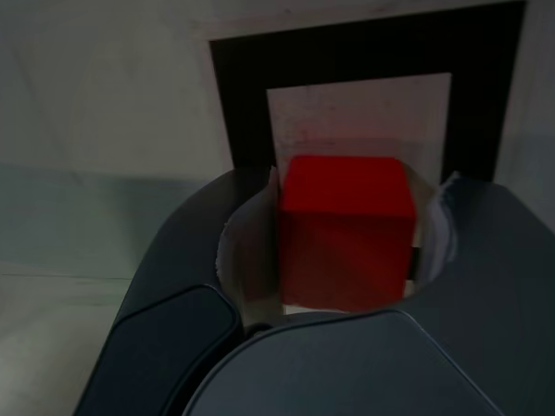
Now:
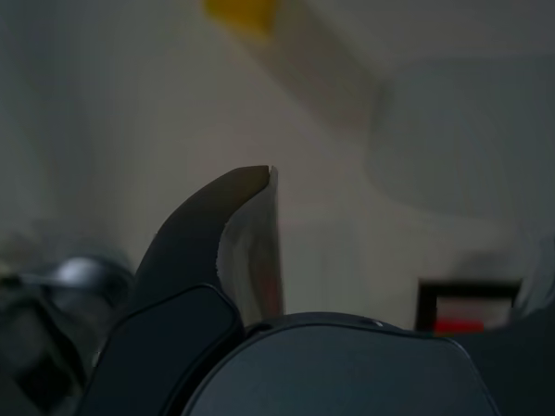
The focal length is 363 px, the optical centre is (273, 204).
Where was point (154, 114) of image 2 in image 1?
out of view
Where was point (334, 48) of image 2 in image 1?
out of view
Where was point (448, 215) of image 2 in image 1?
out of view
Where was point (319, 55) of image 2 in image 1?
out of view
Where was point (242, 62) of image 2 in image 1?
out of view
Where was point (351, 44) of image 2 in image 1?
out of view
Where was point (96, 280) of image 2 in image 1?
out of view
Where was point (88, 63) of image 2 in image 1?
out of view
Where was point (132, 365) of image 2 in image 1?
on the gripper
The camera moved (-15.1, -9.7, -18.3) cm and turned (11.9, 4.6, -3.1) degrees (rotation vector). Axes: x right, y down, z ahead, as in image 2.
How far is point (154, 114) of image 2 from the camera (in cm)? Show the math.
Match in image 1: out of view, so can't triangulate
Depth by eye ≈ 29.7 cm
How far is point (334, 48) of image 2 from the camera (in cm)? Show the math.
Match in image 1: out of view, so can't triangulate
Depth by eye ≈ 26.4 cm
